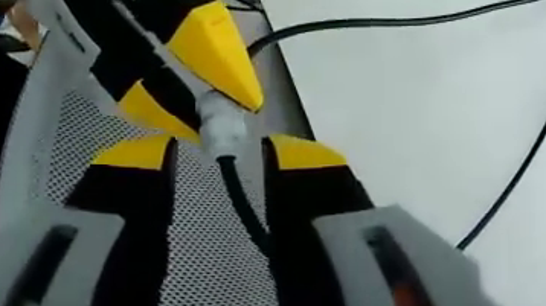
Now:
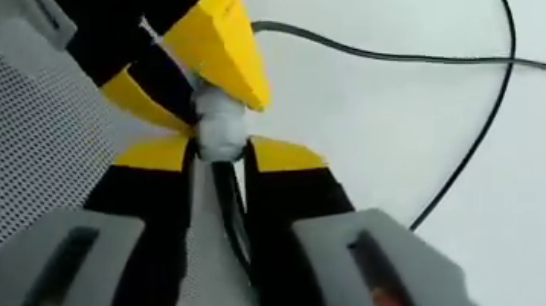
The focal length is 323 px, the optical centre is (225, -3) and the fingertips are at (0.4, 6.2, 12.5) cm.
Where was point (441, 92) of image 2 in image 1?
[521, 36]
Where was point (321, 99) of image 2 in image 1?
[396, 79]
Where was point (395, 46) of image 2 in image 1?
[464, 3]
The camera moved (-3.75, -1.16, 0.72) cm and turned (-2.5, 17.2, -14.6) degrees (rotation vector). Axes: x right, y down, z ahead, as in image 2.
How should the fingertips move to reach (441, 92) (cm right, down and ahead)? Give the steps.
Same point in image 1: (521, 36)
Lens distortion: too large to triangulate
Estimated depth ≈ 26.0 cm
Right of the camera ≈ 21.6 cm
Down from the camera ≈ 9.5 cm
From the fingertips = (right, down, depth) - fingertips = (21.6, 9.5, 26.0) - (0.4, 6.2, 12.5) = (21.2, 3.3, 13.5) cm
Between the fingers? no
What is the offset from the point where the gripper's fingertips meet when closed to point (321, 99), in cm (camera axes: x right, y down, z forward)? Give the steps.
Same point in image 1: (396, 79)
Lens distortion: too large to triangulate
Estimated depth ≈ 29.5 cm
Right of the camera ≈ 9.4 cm
Down from the camera ≈ 10.0 cm
From the fingertips = (right, down, depth) - fingertips = (9.4, 10.0, 29.5) - (0.4, 6.2, 12.5) = (9.0, 3.8, 17.0) cm
Between the fingers? no
